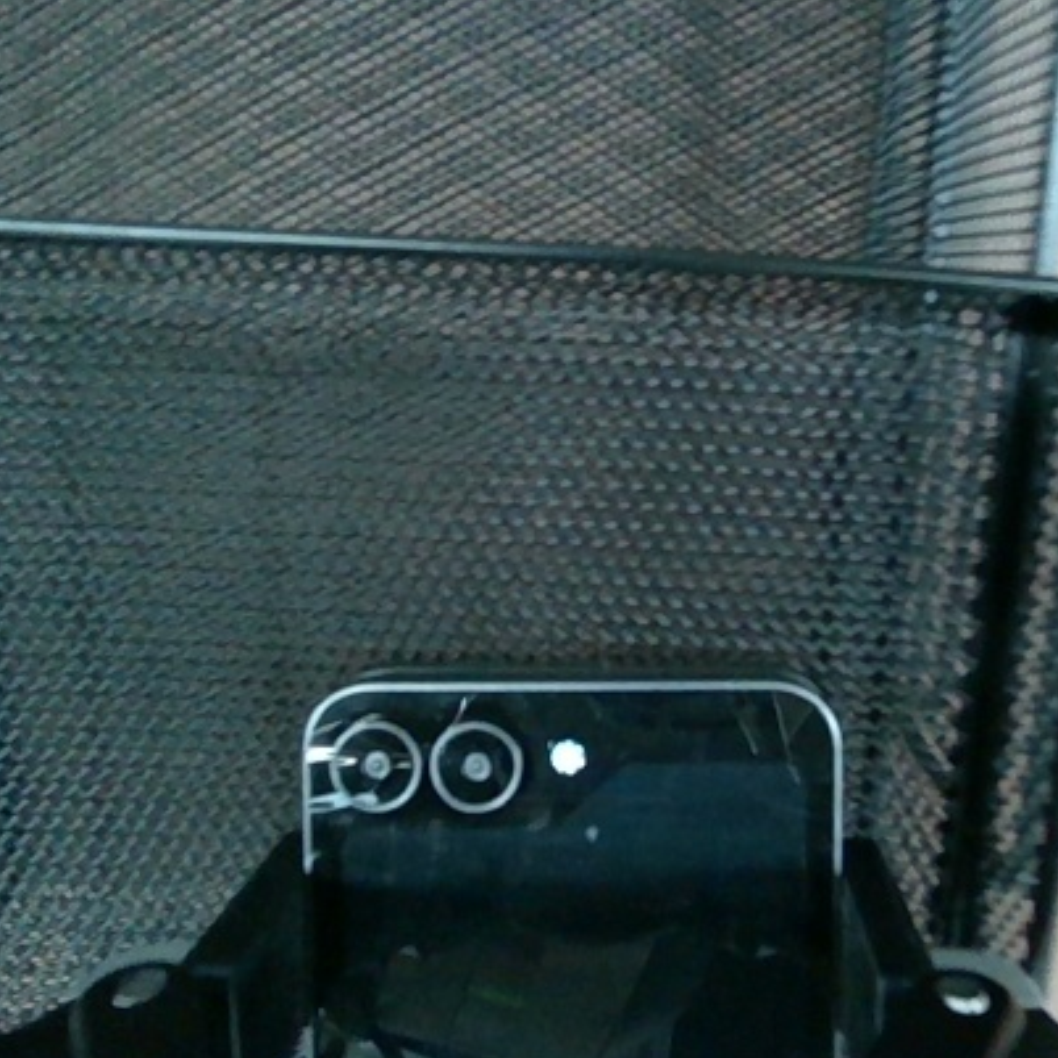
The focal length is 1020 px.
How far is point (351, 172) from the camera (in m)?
0.256
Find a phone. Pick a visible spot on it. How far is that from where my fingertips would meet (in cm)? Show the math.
Where the fingertips would meet: pixel (589, 877), depth ≈ 16.4 cm
Phone: pixel (572, 877), depth ≈ 13.9 cm
Ahead = object depth - fingertip depth = 13.9 - 16.4 = -2.5 cm
Right of the fingertips ≈ -0.1 cm
Down from the fingertips ≈ -0.9 cm
Distance = √(ahead² + right² + down²) = √((-2.5)² + (-0.1)² + (-0.9)²) = 2.7 cm
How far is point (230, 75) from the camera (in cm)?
24.9
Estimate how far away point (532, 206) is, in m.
0.258
